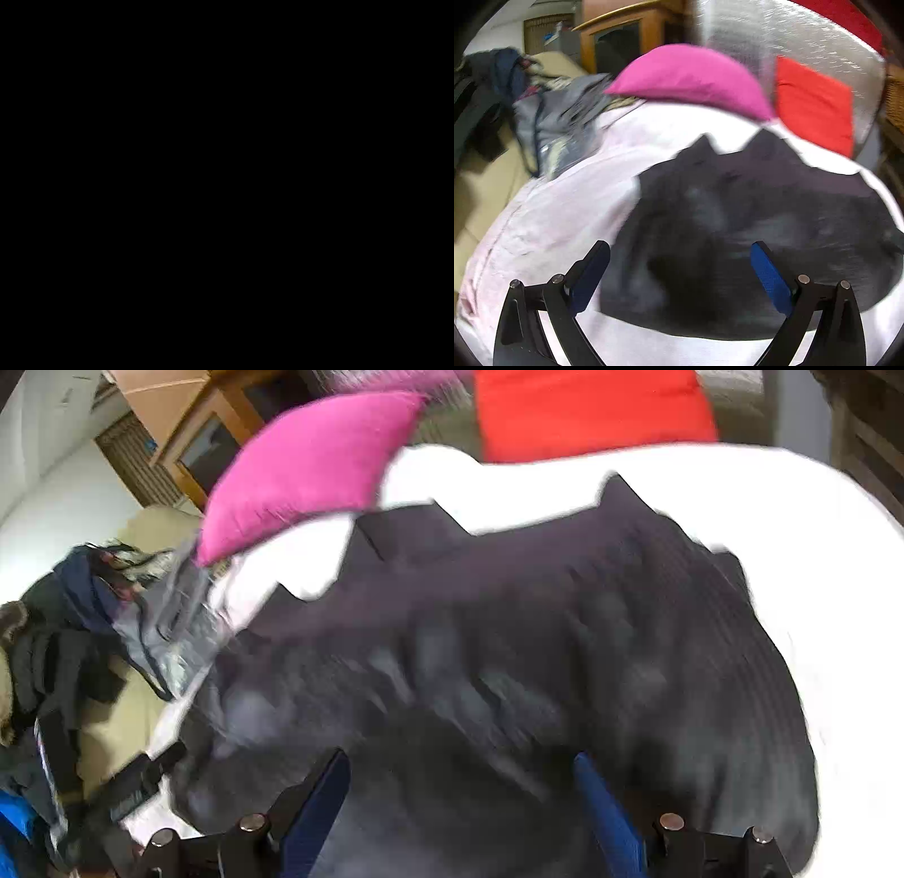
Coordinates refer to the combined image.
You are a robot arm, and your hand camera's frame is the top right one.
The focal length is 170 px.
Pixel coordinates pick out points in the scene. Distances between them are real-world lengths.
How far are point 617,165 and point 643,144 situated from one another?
0.269 feet

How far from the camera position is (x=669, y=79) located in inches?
11.76

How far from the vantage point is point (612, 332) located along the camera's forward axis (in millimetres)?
129

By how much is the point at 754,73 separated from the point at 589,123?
0.681 metres

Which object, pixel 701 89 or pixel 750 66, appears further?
pixel 750 66

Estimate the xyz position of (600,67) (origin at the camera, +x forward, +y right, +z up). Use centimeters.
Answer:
(54.8, -34.1, 55.6)

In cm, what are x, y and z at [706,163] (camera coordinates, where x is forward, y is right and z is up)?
(23.2, 3.7, 4.2)

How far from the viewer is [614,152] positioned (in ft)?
1.271

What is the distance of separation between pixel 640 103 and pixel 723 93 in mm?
196

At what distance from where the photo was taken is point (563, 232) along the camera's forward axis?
0.723ft

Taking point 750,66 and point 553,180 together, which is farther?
point 750,66

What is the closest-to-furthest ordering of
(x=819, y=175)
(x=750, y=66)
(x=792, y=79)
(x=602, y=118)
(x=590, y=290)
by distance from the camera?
1. (x=590, y=290)
2. (x=819, y=175)
3. (x=602, y=118)
4. (x=792, y=79)
5. (x=750, y=66)

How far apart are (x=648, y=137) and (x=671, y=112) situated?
0.260 ft

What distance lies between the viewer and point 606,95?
346mm

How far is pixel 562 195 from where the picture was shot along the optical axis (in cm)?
27.9

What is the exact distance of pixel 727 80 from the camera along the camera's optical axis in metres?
0.286

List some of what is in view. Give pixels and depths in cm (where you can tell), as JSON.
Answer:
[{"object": "large dark grey garment", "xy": [749, 225]}, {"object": "wooden cabinet", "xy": [622, 37]}, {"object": "red cushion", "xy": [816, 110], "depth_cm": 41.6}, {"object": "magenta pillow", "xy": [693, 79], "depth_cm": 28.9}, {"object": "white sheet", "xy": [552, 225], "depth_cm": 23.1}]

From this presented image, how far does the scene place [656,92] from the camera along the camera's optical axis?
0.330m
